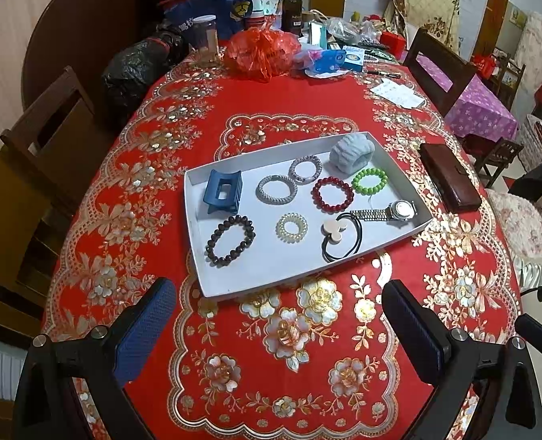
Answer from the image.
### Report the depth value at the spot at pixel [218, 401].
about 22.8 cm

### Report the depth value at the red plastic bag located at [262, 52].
about 56.4 cm

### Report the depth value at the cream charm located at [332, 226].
about 34.2 cm

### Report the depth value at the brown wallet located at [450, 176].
about 37.7 cm

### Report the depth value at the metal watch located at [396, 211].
about 34.1 cm

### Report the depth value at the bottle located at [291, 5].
about 63.7 cm

